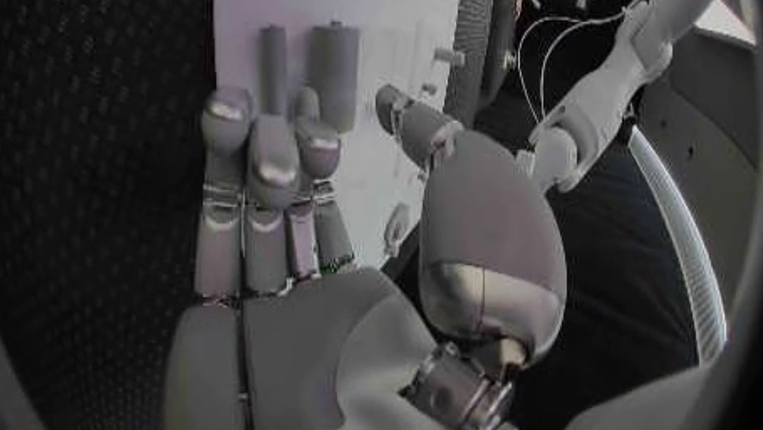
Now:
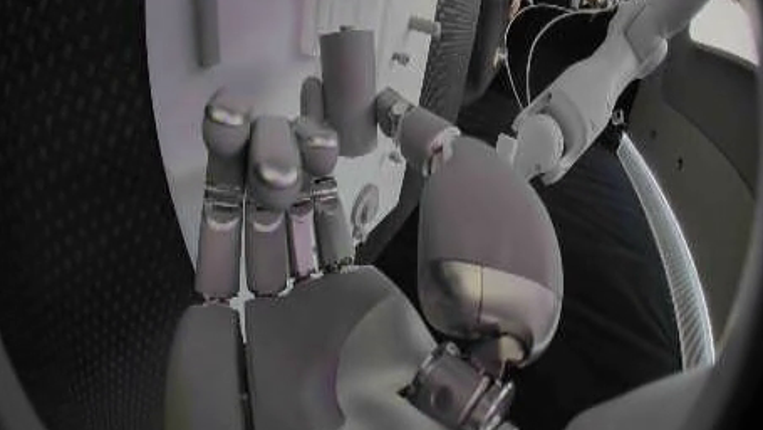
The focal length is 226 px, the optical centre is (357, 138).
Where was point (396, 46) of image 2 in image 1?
[424, 76]
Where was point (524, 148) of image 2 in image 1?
[541, 161]
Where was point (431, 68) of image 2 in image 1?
[451, 87]
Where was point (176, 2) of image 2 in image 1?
[242, 65]
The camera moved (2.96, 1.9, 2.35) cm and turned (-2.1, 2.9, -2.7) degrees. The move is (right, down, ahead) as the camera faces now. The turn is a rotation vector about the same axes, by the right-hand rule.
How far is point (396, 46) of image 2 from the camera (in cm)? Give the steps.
In image 1: (424, 76)
Lens distortion: too large to triangulate
Depth by eye ≈ 28.5 cm
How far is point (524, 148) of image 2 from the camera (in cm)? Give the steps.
In image 1: (541, 161)
Lens distortion: too large to triangulate
Depth by eye ≈ 28.5 cm
